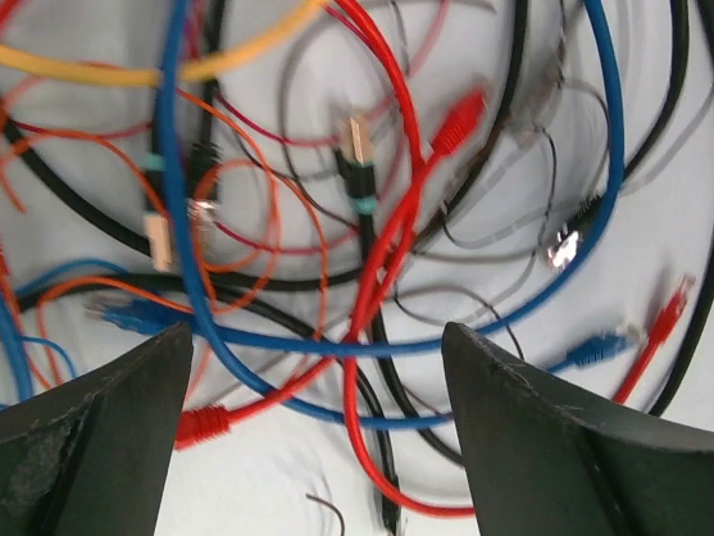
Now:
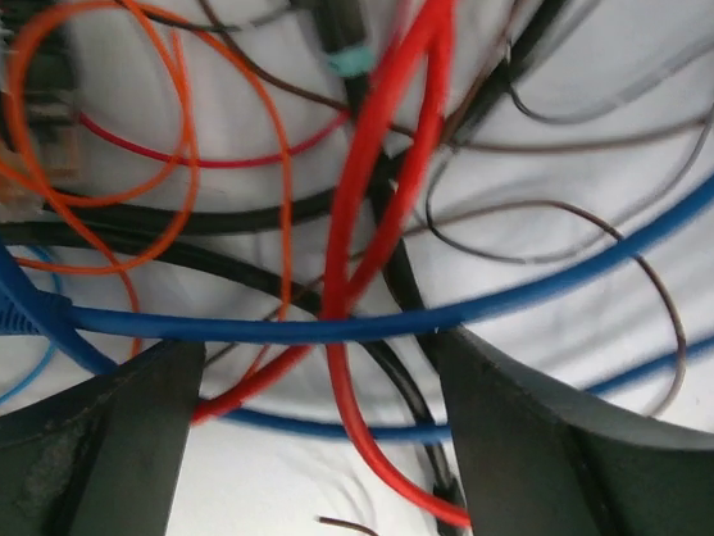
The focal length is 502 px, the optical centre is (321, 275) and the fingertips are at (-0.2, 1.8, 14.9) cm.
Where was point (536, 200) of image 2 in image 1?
[451, 288]
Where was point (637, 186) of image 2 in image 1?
[503, 284]
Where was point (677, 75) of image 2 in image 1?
[521, 229]
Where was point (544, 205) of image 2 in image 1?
[455, 291]
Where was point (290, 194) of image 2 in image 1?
[325, 272]
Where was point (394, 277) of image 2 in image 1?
[374, 325]
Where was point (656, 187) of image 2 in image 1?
[513, 286]
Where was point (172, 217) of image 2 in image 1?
[257, 280]
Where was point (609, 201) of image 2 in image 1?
[489, 291]
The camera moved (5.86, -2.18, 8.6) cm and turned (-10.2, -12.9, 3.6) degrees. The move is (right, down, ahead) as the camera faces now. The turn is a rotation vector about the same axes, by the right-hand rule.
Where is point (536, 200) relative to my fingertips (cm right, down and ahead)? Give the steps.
Same point in image 1: (451, 288)
Lens distortion: small
Without the rotation = (451, 288) rotated by (10.2, 12.9, -3.6) degrees = (582, 182)
Disparity in x = 582 - 536 = 46 px
Pixels from centre = 582 - 321 = 261 px
Depth = (focal length · move right - pixels from centre · move ahead) / disparity = (502 · 5.86 - 261 · 8.6) / 46 = (2941.72 - 2244.6) / 46 = 697.12 / 46 = 15.2 cm
Right of the camera = (x - centre x) · depth / focal length = (536 - 321) · 15.2 / 502 = 6.5 cm
Down from the camera = (y - centre y) · depth / focal length = (200 - 275) · 15.2 / 502 = -2.3 cm
Offset = (right, down, depth) - fingertips = (6.5, -2.3, 15.2) - (-0.2, 1.8, 14.9) = (6.7, -4.1, 0.3) cm
Between the fingers? no
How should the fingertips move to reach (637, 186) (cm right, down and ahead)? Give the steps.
Same point in image 1: (503, 284)
Lens distortion: small
Without the rotation = (503, 284) rotated by (10.2, 12.9, -3.6) degrees = (647, 172)
Disparity in y = 172 - 186 = -14 px
Pixels from centre = 172 - 275 = -103 px
Depth = (focal length · move down - pixels from centre · move ahead) / disparity = (502 · (-2.18) - (-103) · 8.6) / (-14) = (-1094.36 - (-885.8)) / (-14) = -208.56 / (-14) = 14.9 cm
Right of the camera = (x - centre x) · depth / focal length = (637 - 321) · 14.9 / 502 = 9.4 cm
Down from the camera = (y - centre y) · depth / focal length = (186 - 275) · 14.9 / 502 = -2.6 cm
Offset = (right, down, depth) - fingertips = (9.4, -2.6, 14.9) - (-0.2, 1.8, 14.9) = (9.6, -4.4, 0.0) cm
Between the fingers? no
